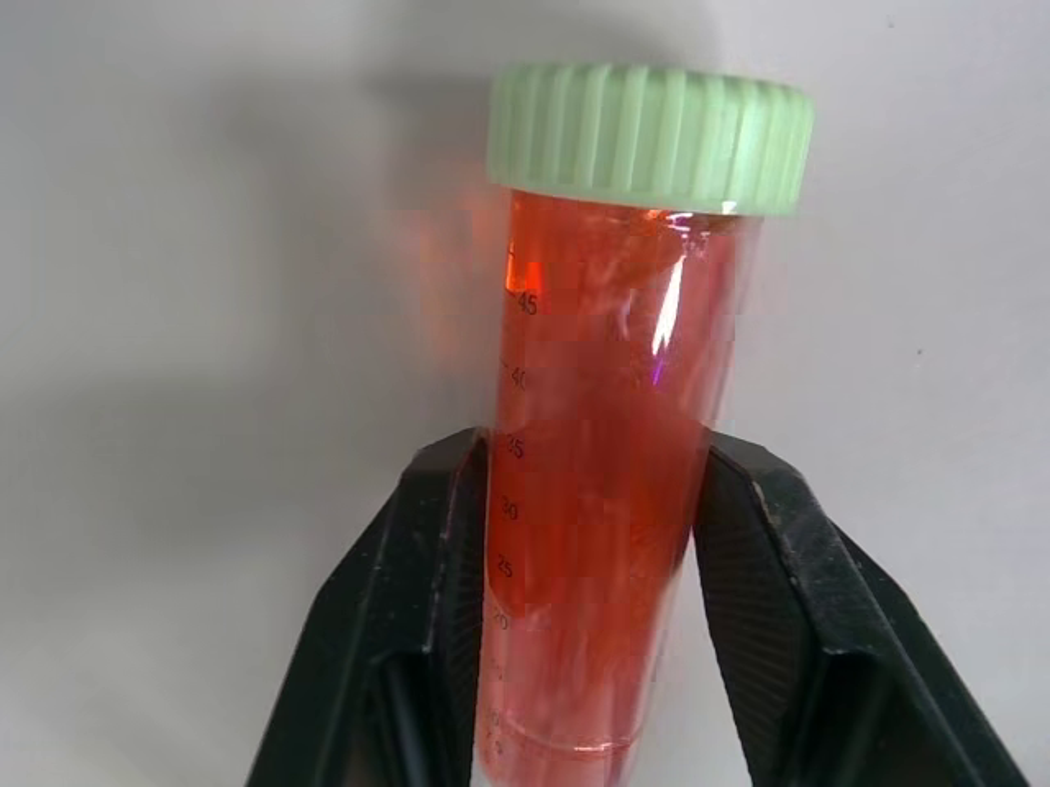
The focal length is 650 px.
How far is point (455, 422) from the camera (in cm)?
10.0
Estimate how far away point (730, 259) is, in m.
0.08
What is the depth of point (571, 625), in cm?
9.6
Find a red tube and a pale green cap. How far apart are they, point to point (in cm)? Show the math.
Red tube: at (598, 492), depth ~ 8.4 cm
Pale green cap: at (648, 135), depth ~ 6.7 cm
Gap across the image ~ 3.9 cm
Depth gap = 8.4 - 6.7 = 1.7 cm
Total distance = sqrt(gap across the image**2 + depth gap**2) = sqrt(3.9**2 + 1.7**2) = 4.3 cm
